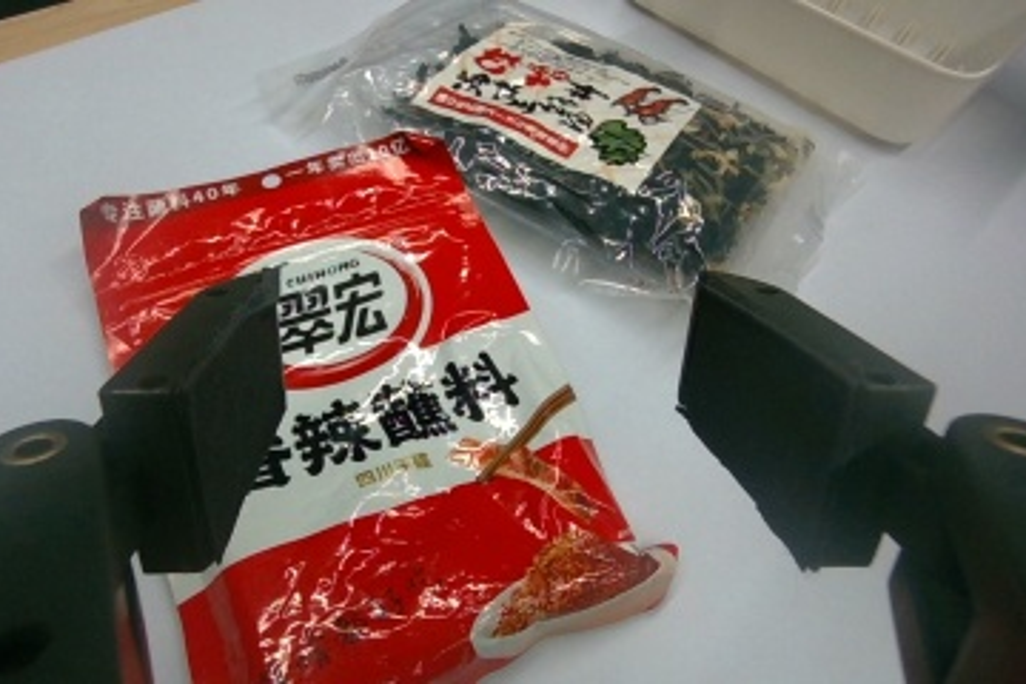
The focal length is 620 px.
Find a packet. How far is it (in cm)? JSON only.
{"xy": [631, 163], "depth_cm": 27.7}
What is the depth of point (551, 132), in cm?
28.9
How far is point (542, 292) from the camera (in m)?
0.268
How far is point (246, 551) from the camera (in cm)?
17.8
